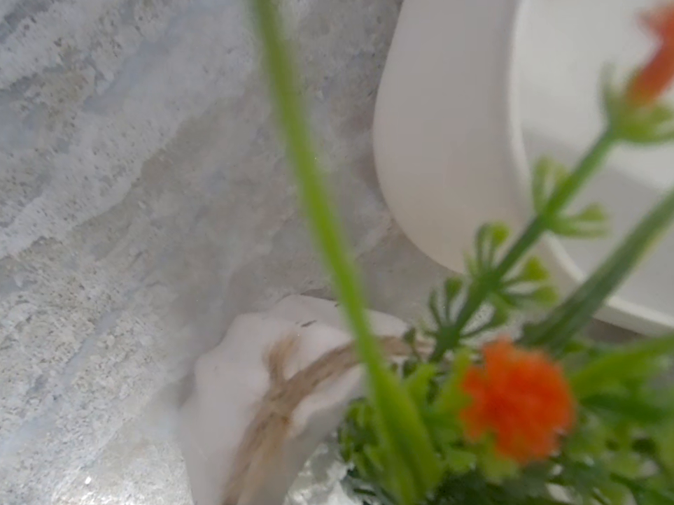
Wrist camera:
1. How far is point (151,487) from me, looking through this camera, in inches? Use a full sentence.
The camera sees point (151,487) at a depth of 5.9 inches.
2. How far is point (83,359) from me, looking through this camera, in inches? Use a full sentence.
The camera sees point (83,359) at a depth of 5.5 inches.
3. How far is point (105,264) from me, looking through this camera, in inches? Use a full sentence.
The camera sees point (105,264) at a depth of 5.6 inches.
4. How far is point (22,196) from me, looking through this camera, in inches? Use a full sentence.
The camera sees point (22,196) at a depth of 5.2 inches.
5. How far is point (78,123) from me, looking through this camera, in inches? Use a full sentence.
The camera sees point (78,123) at a depth of 5.4 inches.
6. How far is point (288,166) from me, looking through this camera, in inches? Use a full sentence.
The camera sees point (288,166) at a depth of 6.5 inches.
